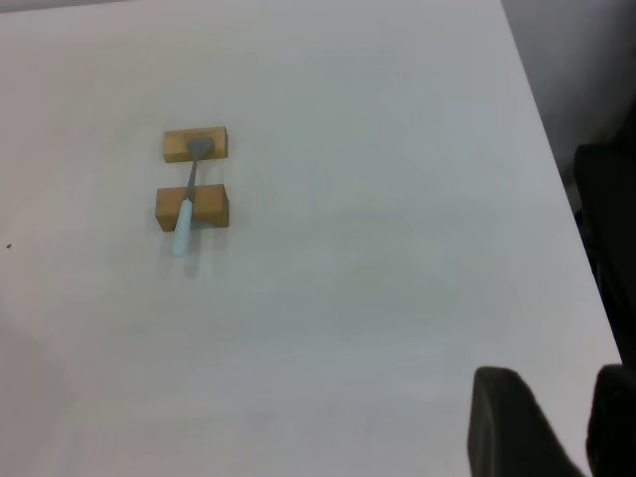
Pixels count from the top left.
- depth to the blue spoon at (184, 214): 523 millimeters.
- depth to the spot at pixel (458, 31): 700 millimeters.
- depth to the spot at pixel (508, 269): 545 millimeters.
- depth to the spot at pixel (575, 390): 488 millimeters.
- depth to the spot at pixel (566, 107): 1037 millimeters.
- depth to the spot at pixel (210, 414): 484 millimeters.
